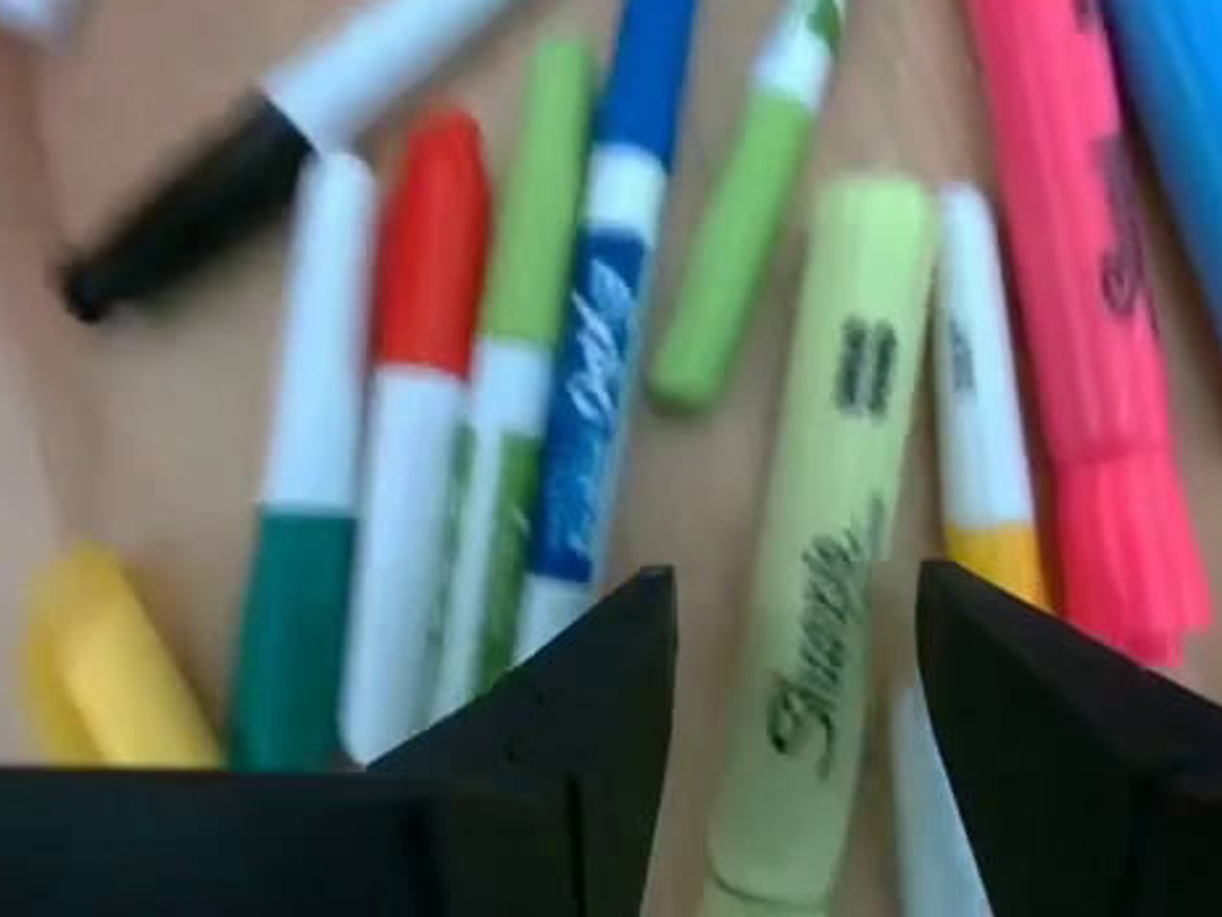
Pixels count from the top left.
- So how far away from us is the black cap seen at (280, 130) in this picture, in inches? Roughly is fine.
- Approx. 5 in.
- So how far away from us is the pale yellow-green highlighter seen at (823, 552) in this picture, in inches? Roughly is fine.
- Approx. 4 in.
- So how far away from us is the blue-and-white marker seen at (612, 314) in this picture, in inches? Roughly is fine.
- Approx. 5 in.
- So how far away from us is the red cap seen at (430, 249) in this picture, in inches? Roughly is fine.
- Approx. 5 in.
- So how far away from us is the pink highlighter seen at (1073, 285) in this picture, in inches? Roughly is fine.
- Approx. 5 in.
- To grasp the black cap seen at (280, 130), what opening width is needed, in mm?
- Approx. 13 mm.
